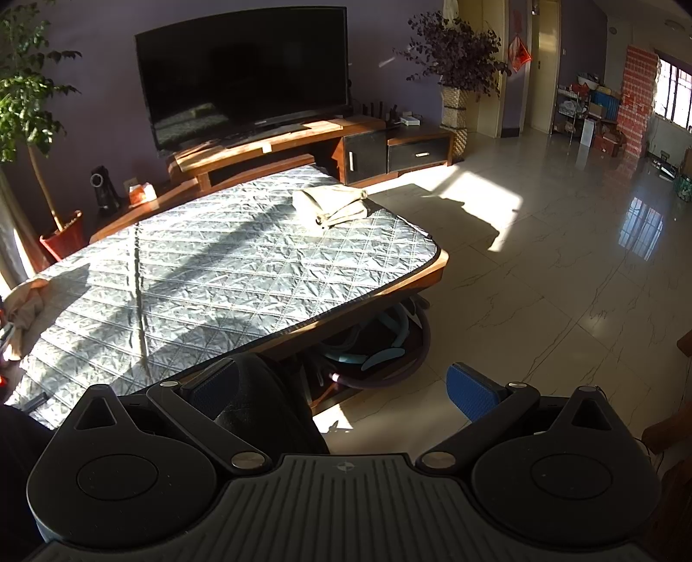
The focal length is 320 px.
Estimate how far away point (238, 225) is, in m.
0.797
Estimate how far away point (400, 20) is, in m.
1.597
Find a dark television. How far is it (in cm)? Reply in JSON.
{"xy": [238, 73], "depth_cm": 121.2}
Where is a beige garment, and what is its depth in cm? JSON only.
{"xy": [323, 207], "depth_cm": 76.2}
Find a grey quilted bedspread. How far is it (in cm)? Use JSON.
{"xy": [222, 272], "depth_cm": 65.6}
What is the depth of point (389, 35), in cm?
165.2
